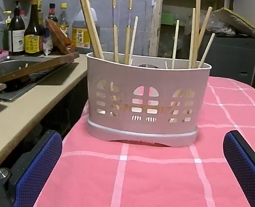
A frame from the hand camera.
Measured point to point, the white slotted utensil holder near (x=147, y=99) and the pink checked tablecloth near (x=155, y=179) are 10.8 cm apart.
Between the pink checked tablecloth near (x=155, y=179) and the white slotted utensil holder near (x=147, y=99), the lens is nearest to the pink checked tablecloth.
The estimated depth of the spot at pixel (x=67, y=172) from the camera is 23.1 cm.
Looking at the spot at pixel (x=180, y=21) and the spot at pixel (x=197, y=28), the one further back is the spot at pixel (x=180, y=21).
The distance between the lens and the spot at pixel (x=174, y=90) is 25.6 cm.
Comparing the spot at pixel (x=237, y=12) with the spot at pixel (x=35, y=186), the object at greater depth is the spot at pixel (x=237, y=12).
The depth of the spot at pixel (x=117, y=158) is 26.3 cm.
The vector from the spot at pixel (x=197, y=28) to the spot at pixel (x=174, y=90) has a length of 11.7 cm.
